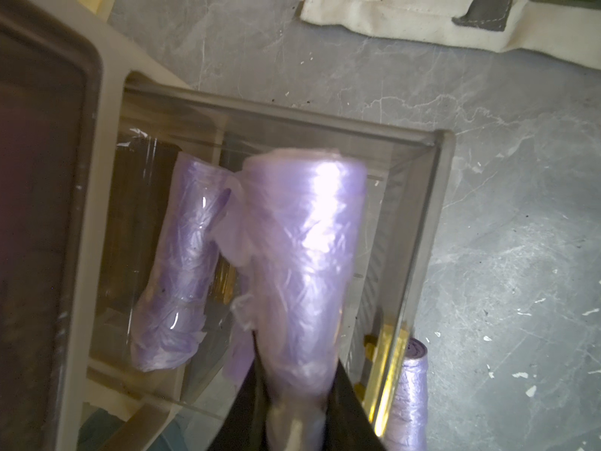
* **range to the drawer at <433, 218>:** 85 mm
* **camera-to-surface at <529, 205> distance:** 203 mm
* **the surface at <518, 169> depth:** 202 mm
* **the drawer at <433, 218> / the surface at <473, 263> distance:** 164 mm
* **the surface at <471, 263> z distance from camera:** 213 mm
